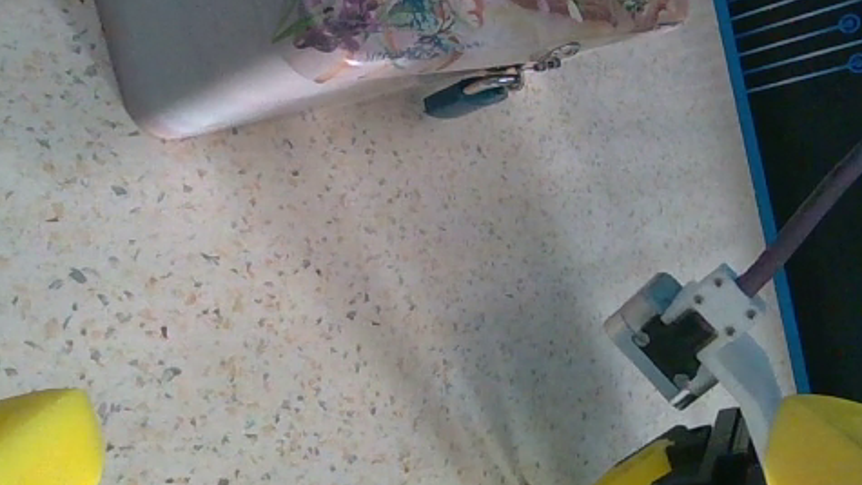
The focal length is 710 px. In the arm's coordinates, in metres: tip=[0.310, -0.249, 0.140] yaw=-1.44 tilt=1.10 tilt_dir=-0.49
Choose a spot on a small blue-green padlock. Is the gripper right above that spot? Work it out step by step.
Small blue-green padlock: pixel (467, 95)
Going straight down, the gripper lands at: (42, 420)
Offset right in the image ~ 0.116 m
Offset up in the image ~ 0.118 m
Image right, in the arm's axes = (cos(yaw), sin(yaw)) = (cos(-1.44), sin(-1.44)) = (0.130, -0.991)
Image up, in the arm's axes = (-sin(yaw), cos(yaw)) = (0.991, 0.130)
Move = offset right * image right + offset up * image up = 0.116 * (0.130, -0.991) + 0.118 * (0.991, 0.130) = (0.132, -0.100) m
New position = tip + move = (0.310, -0.249) + (0.132, -0.100) = (0.442, -0.349) m
Length of the move = sqrt(0.132**2 + (-0.100)**2) = 0.166 m
Lined up (within 0.02 m)? 0.166 >= 0.02, so no
